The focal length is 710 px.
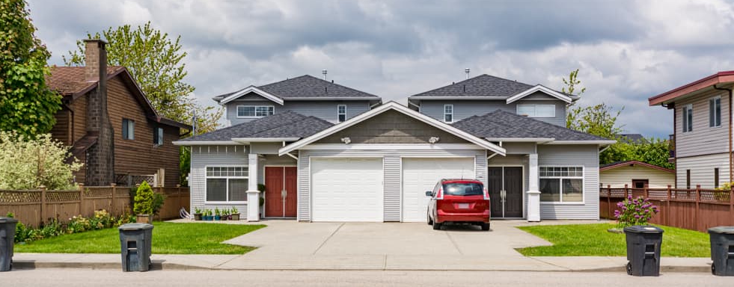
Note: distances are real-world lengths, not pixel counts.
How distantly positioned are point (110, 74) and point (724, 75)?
24929mm

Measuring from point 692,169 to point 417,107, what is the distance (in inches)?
559

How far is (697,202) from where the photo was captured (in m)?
22.0

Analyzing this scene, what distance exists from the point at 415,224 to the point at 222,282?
1327cm

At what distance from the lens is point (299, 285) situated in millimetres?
11400

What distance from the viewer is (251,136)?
26091mm

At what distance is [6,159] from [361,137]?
11.4m

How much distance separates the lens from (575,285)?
11.4m

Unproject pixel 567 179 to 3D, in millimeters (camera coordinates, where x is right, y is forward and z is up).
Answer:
(7592, 27021, -1345)

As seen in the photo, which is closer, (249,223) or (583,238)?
(583,238)

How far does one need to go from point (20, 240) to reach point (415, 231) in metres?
10.8

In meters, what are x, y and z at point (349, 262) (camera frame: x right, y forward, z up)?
(-0.35, 14.08, -2.35)

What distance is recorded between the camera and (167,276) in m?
12.6

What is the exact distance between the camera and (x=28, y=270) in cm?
1341

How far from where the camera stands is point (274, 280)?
39.1ft

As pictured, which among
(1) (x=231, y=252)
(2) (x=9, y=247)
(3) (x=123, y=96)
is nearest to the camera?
(2) (x=9, y=247)

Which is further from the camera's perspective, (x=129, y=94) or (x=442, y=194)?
(x=129, y=94)

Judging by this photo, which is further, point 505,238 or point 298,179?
point 298,179

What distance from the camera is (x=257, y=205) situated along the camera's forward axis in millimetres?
26203

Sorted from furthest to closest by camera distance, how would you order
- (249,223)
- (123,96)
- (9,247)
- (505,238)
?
(123,96) > (249,223) > (505,238) > (9,247)

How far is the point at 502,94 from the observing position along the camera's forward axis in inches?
1420

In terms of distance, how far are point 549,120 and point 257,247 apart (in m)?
21.6

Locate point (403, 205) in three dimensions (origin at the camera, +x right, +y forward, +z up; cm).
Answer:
(131, 2552, -221)
